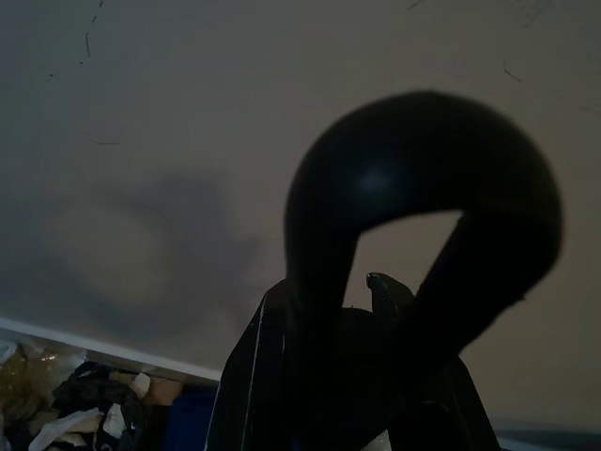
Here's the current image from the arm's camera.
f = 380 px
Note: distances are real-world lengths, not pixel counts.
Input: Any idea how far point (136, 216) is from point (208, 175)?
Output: 92 mm
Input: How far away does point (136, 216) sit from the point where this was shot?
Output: 318 mm
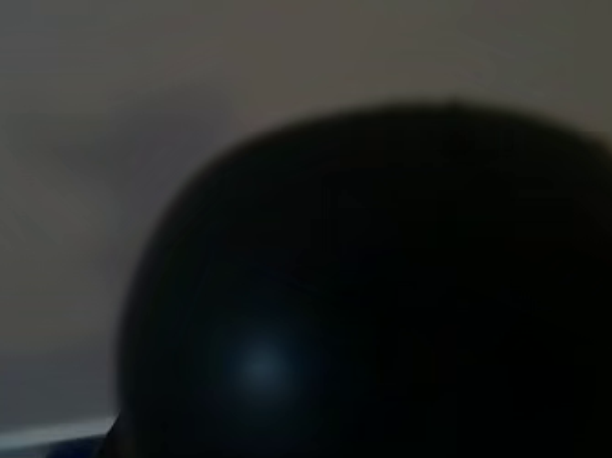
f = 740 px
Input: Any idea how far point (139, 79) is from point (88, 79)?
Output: 20 mm
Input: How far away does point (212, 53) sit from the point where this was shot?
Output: 275 mm
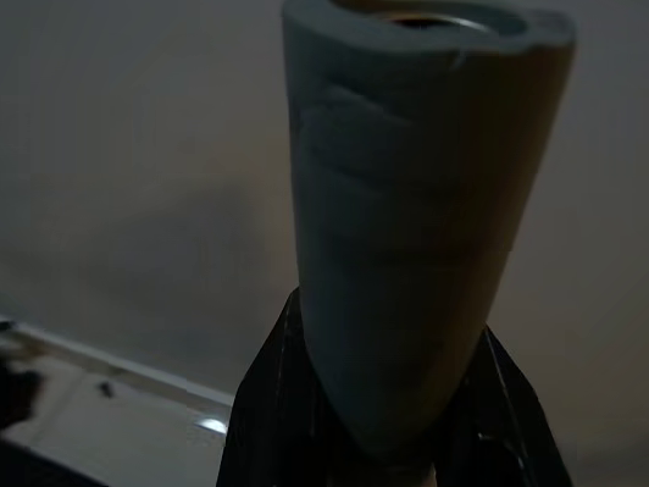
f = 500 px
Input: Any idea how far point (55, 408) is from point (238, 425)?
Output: 881 mm
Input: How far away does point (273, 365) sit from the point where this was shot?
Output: 70 mm
